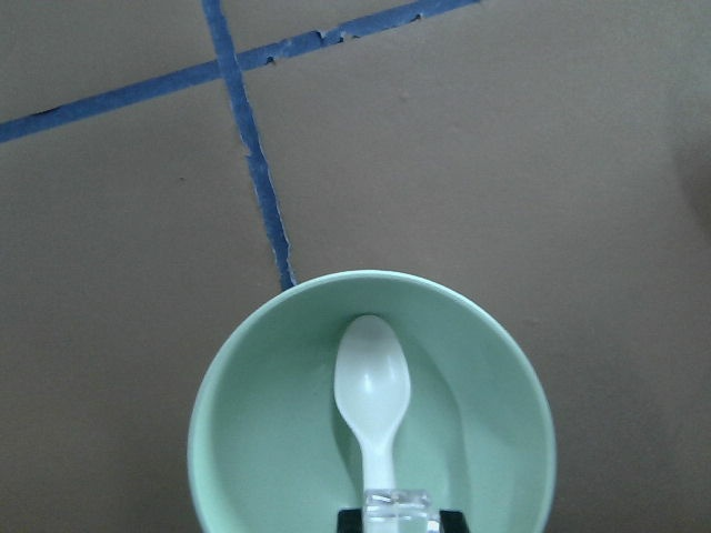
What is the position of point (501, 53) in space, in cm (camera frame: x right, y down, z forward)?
(7.1, -10.4, 25.4)

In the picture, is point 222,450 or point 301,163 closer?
point 222,450

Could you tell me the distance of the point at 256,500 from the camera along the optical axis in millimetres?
223

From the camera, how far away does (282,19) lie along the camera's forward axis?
25.6cm

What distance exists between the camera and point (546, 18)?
25.4 cm

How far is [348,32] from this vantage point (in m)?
0.26

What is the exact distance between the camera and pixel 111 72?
0.26 m

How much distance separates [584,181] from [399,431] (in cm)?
14.9

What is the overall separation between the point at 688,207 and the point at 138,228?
268mm

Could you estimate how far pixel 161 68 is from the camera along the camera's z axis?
0.840ft

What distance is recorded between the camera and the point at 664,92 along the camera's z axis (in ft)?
0.82

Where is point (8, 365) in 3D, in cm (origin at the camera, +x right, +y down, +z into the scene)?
(-17.0, 4.9, 24.9)

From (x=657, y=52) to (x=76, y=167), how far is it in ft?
0.96

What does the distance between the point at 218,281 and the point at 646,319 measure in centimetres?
20.6

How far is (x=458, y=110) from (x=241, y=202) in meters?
0.12

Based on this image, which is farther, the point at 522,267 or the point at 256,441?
the point at 522,267

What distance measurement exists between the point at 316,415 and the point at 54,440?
0.13 meters

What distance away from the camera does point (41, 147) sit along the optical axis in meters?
0.26

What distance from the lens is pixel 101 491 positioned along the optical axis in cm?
24.5

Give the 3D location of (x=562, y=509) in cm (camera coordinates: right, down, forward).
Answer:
(9.6, 11.4, 24.0)

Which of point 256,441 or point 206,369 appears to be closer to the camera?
point 256,441
